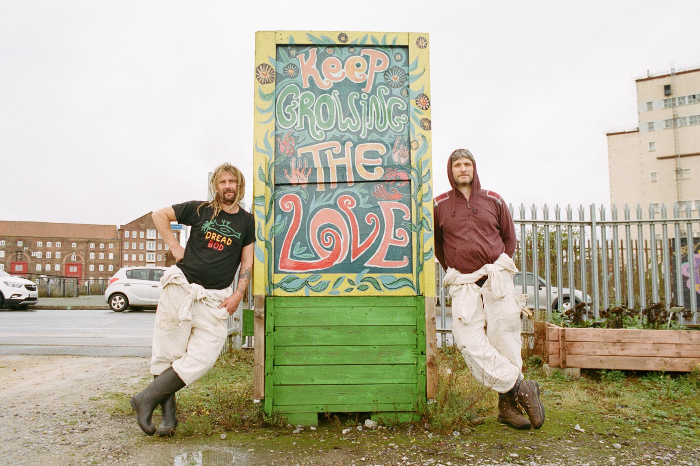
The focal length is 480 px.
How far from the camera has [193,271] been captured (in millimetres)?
3330

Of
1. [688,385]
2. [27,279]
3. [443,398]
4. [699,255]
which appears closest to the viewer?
[443,398]

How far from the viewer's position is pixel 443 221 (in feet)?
12.0

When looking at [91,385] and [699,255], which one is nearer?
[91,385]

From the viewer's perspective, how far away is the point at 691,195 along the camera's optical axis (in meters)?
39.6

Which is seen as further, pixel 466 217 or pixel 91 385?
pixel 91 385

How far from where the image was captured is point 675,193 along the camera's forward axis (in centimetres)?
4041

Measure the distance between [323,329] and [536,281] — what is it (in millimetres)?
3748

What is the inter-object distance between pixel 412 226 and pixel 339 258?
598 millimetres

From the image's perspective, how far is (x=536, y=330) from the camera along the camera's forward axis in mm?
5996

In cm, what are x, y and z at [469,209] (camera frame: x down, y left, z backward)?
(-17, -89, -357)

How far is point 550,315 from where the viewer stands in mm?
6223

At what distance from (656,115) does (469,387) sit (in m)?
46.6

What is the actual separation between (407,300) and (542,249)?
676 centimetres

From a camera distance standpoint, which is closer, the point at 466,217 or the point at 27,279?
the point at 466,217

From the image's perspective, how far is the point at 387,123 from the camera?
3.71 m

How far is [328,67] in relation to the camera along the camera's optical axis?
3756mm

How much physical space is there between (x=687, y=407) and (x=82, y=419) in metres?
4.82

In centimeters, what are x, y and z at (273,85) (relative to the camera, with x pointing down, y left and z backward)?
(-113, 59, -369)

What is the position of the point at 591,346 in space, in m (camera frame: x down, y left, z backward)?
(1.18, -2.53, -5.01)

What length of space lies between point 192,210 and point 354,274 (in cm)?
126

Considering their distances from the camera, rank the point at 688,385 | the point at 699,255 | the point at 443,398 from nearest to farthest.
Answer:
1. the point at 443,398
2. the point at 688,385
3. the point at 699,255

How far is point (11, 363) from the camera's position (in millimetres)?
5934
